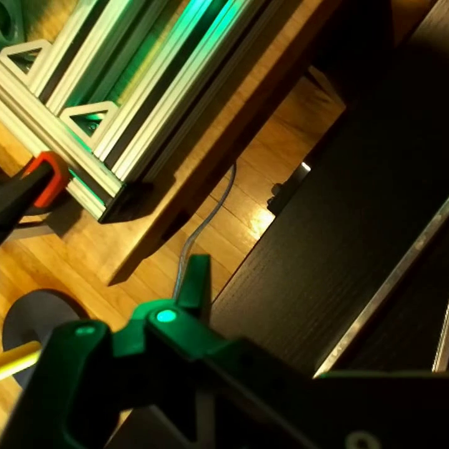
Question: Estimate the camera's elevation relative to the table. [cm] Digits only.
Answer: 37.2

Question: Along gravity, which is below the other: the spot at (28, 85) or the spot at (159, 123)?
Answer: spot at (28, 85)

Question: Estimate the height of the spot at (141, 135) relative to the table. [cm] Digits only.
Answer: 8.1

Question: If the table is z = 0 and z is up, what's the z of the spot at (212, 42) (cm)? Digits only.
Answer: 9.3

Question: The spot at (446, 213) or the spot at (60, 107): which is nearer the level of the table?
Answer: spot at (446, 213)

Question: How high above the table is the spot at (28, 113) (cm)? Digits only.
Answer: 7.1

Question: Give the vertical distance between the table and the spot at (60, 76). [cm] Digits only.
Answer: 6.2

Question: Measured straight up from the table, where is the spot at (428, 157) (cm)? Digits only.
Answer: 0.0

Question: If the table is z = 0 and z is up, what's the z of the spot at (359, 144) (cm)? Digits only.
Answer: 0.0

